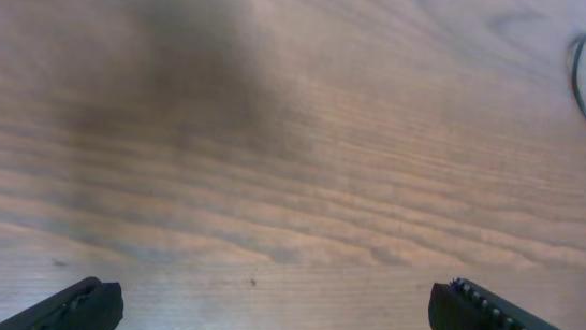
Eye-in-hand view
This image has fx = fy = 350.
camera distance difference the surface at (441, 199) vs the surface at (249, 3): 2 inches
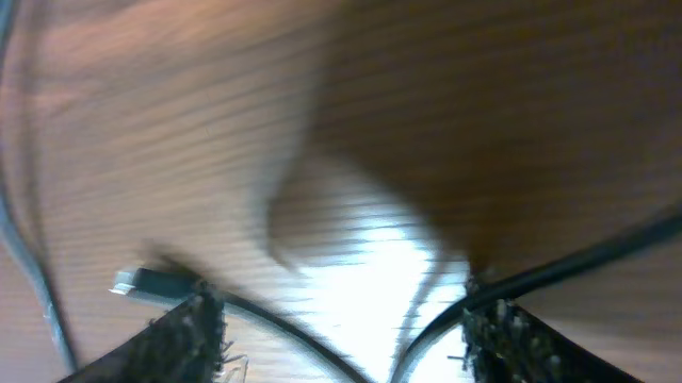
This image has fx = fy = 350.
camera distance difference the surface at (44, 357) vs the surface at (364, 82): 4 inches
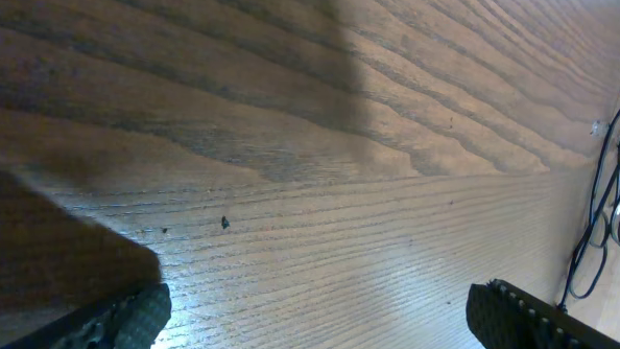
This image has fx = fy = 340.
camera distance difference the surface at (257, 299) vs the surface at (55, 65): 2 inches
